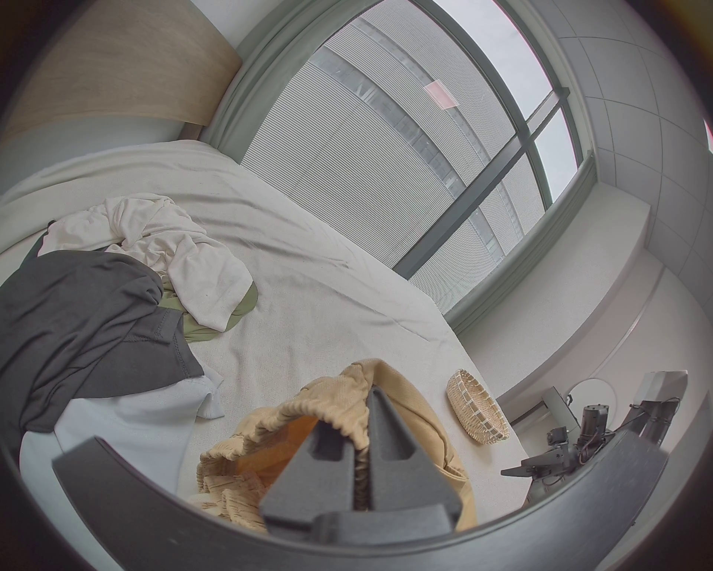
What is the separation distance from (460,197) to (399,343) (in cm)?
128.7

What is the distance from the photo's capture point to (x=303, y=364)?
29.5cm

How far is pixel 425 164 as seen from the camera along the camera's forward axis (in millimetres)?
1112

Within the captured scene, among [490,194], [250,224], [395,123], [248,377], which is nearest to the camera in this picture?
[248,377]

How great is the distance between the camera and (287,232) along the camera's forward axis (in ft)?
1.991

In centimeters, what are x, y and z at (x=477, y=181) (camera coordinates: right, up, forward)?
(92.0, 79.2, 120.3)

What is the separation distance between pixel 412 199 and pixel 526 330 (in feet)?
5.173

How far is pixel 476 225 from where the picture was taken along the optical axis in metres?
1.328

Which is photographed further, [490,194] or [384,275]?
[490,194]

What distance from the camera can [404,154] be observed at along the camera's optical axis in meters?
1.051

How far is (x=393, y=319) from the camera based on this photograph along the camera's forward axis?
2.187ft

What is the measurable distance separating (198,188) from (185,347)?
486mm

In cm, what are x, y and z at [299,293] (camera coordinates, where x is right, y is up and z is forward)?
(-12.7, -1.7, 42.4)

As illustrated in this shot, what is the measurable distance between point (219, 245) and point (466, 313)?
1928mm

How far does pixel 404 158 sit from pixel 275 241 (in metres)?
1.034

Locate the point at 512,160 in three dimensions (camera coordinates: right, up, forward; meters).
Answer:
(1.171, 0.945, 1.024)

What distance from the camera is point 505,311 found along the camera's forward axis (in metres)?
1.616

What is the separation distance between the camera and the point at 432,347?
743 mm

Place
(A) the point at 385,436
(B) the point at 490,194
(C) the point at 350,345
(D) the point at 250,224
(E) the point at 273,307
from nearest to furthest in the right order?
(A) the point at 385,436 < (E) the point at 273,307 < (C) the point at 350,345 < (D) the point at 250,224 < (B) the point at 490,194

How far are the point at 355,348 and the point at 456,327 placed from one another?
171.2cm

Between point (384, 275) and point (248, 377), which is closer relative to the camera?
point (248, 377)

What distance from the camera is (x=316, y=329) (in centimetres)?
37.6

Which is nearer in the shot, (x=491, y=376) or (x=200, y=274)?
(x=200, y=274)
